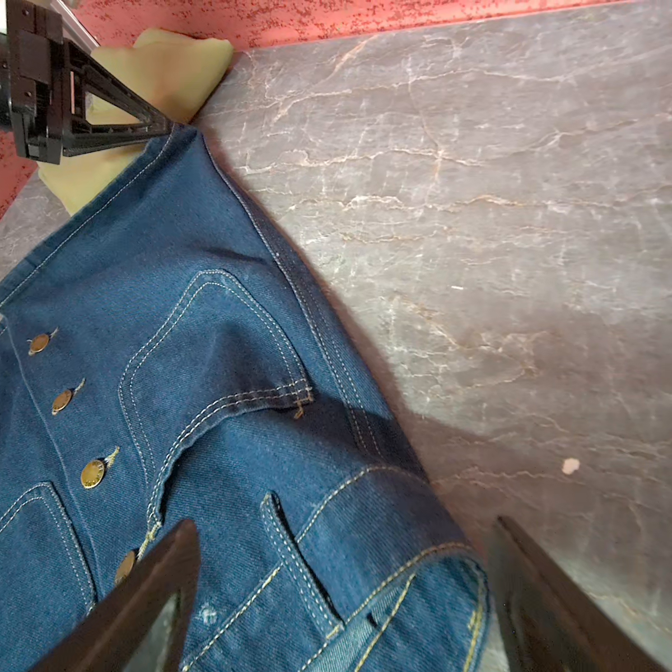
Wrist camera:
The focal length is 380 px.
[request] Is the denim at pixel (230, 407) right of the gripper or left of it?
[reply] Left, no doubt.
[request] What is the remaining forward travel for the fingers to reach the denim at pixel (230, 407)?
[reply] 10.0 centimeters ahead.
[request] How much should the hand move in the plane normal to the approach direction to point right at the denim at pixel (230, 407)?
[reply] Move the gripper 5.9 centimeters left and 3.7 centimeters down.
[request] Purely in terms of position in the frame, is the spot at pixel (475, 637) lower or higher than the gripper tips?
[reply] In the frame, the spot at pixel (475, 637) appears lower than the gripper tips.
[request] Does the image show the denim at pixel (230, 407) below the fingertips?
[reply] No.
